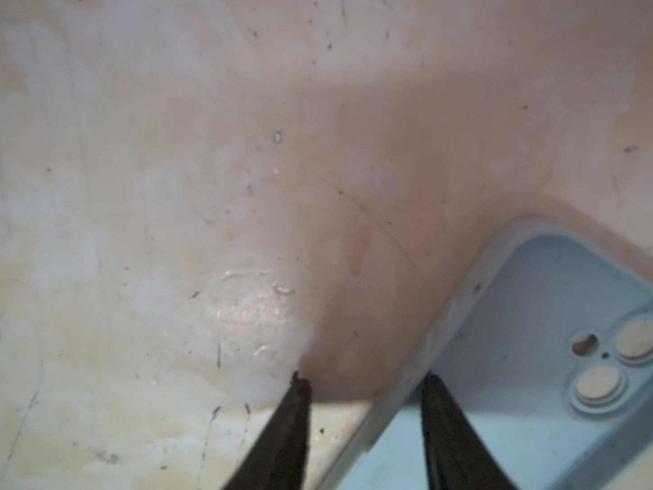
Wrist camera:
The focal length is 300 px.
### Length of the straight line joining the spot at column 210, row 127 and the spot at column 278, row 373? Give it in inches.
2.8

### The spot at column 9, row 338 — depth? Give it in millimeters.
109

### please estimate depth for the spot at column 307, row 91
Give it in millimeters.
74

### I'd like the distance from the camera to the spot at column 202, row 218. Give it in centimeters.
8.8

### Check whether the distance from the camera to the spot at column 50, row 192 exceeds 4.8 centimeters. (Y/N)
Y

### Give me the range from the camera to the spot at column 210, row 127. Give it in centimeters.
8.0

